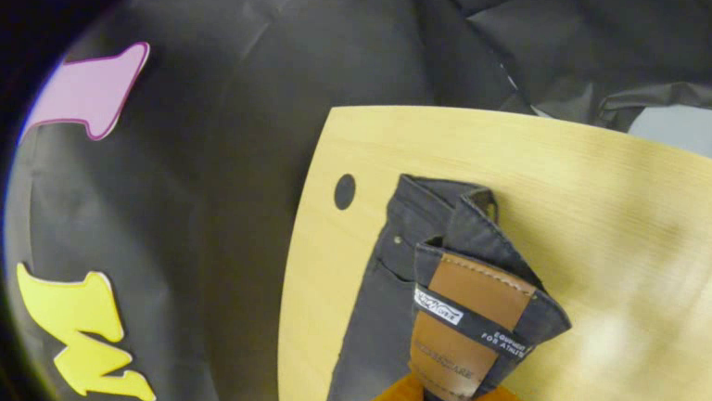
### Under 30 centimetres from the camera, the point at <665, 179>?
yes

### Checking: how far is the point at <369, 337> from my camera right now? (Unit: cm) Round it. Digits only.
34

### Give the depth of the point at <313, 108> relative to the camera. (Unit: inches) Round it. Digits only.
20

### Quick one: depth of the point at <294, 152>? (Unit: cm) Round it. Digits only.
52

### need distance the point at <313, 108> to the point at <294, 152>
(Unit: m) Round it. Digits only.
0.09

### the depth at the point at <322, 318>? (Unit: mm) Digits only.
449

